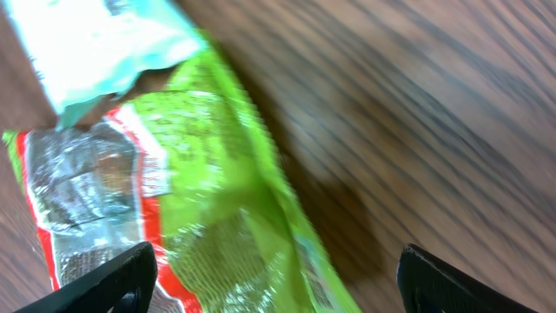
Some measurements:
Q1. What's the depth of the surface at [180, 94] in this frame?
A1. 12.2 cm

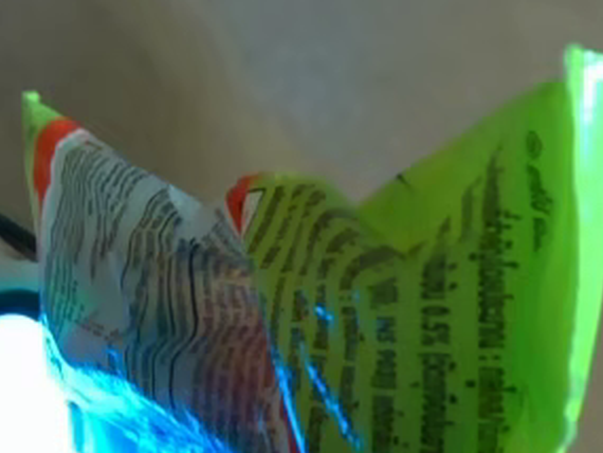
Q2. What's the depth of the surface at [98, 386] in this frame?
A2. 12.6 cm

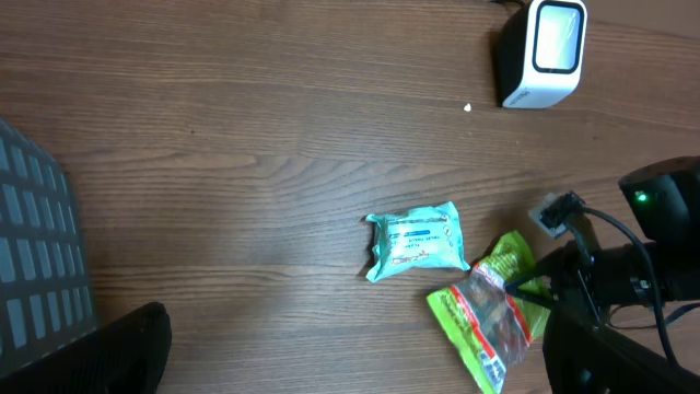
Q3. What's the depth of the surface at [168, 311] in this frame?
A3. 36.5 cm

